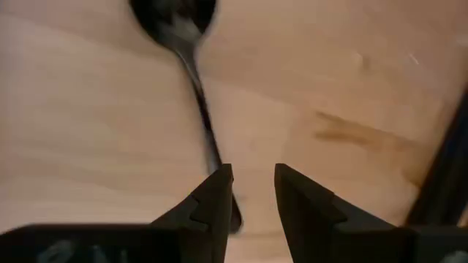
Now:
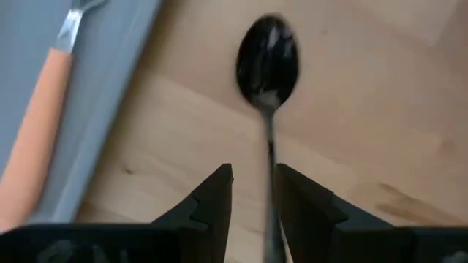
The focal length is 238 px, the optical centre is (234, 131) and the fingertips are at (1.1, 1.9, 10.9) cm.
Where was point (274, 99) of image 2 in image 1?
[191, 31]
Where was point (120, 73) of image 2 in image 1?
out of view
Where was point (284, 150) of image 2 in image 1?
[214, 94]
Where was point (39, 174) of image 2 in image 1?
out of view
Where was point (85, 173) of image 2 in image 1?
out of view
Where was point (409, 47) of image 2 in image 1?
out of view
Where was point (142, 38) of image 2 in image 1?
out of view
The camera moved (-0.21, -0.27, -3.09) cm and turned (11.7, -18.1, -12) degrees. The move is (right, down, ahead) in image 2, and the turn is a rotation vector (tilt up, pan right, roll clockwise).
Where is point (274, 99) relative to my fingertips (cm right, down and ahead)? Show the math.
In image 1: (191, 31)
Lens distortion: small
With the camera's turn undone = (191, 31) rotated by (-11.7, 18.1, 12) degrees = (283, 85)
Disparity in y = 85 - 99 = -14 px
Pixels from centre = 85 - 131 = -46 px
Depth = (focal length × move down - pixels from centre × move ahead) / disparity = (238 × (-0.27) - (-46) × (-3.09)) / (-14) = (-64.26 - 142.14) / (-14) = -206.4 / (-14) = 14.7 cm
Right of the camera = (x - centre x) × depth / focal length = (274 - 234) × 14.7 / 238 = 2.5 cm
Down from the camera = (y - centre y) × depth / focal length = (99 - 131) × 14.7 / 238 = -2.0 cm
From the fingertips = (right, down, depth) - fingertips = (2.5, -2.0, 14.7) - (1.1, 1.9, 10.9) = (1.4, -3.9, 3.8) cm
Between the fingers? no
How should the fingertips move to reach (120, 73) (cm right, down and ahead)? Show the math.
In image 1: out of view, so can't triangulate
Depth by eye ≈ 12.3 cm
Right of the camera = (x - centre x) × depth / focal length = (120 - 234) × 12.3 / 238 = -5.9 cm
Down from the camera = (y - centre y) × depth / focal length = (73 - 131) × 12.3 / 238 = -3.0 cm
From the fingertips = (right, down, depth) - fingertips = (-5.9, -3.0, 12.3) - (1.1, 1.9, 10.9) = (-7.0, -4.9, 1.4) cm
Between the fingers? no
